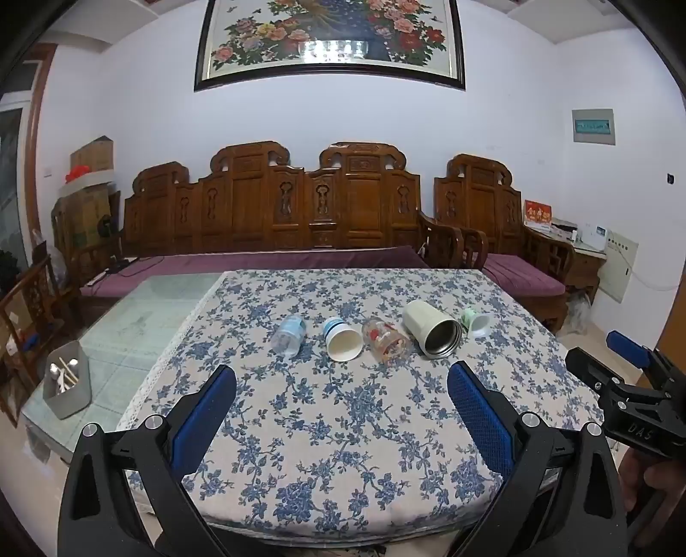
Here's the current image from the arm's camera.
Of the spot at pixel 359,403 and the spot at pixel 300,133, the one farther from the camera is the spot at pixel 300,133.
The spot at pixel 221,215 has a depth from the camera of 1.5 m.
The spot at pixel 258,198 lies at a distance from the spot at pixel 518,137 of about 1.9 m.
